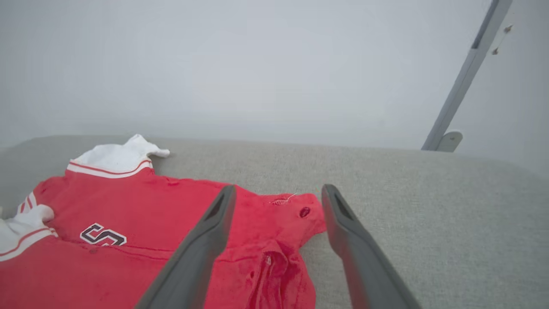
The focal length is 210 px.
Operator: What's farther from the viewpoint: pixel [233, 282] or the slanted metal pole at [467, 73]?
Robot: The farther one is the slanted metal pole at [467, 73].
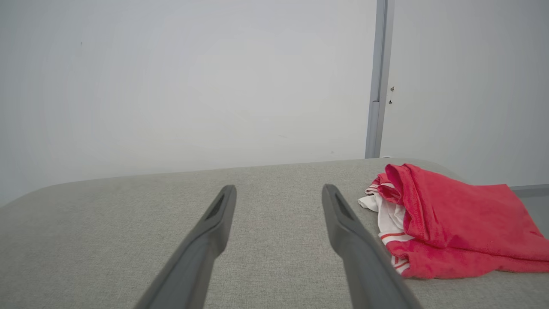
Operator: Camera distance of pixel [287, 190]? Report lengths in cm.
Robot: 38.8 centimetres.
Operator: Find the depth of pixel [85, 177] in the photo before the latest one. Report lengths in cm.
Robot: Estimated at 32.0 centimetres.
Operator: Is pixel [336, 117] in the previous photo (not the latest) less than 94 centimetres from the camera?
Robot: Yes
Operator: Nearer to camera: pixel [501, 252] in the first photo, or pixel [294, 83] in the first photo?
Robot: Should be pixel [501, 252] in the first photo.
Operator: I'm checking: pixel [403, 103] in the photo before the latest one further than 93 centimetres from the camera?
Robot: No
